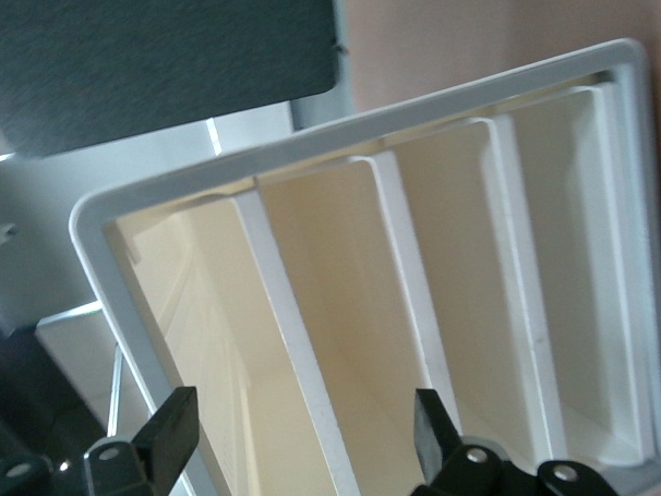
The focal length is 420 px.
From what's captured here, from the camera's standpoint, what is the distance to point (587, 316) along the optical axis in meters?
0.294

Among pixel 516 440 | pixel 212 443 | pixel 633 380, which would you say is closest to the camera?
pixel 212 443

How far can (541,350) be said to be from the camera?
0.808ft

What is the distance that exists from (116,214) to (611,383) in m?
0.327

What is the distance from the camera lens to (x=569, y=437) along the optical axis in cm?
31.3

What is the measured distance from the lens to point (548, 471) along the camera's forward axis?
0.099 meters

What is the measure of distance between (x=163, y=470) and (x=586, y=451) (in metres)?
0.309

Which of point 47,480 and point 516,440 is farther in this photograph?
point 516,440

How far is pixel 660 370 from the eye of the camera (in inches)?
10.37

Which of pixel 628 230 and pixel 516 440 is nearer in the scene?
pixel 628 230

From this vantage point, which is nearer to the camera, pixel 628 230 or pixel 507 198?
pixel 507 198

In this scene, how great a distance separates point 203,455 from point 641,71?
0.982 ft

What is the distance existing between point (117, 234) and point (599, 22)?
289 millimetres

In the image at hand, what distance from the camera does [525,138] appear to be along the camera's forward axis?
26.4 cm

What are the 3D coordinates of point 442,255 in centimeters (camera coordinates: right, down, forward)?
(7.6, 0.5, 28.8)

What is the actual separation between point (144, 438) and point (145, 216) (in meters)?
0.103

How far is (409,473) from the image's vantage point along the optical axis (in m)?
0.307

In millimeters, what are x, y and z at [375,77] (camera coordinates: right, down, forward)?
(60, -225, 562)

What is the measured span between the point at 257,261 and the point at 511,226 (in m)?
0.138

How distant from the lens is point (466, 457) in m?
0.107

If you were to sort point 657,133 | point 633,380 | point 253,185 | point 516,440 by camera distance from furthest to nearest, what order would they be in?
point 516,440 → point 633,380 → point 657,133 → point 253,185

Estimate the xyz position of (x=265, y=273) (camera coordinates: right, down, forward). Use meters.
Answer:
(-0.030, 0.012, 0.195)

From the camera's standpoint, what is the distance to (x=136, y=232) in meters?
0.204
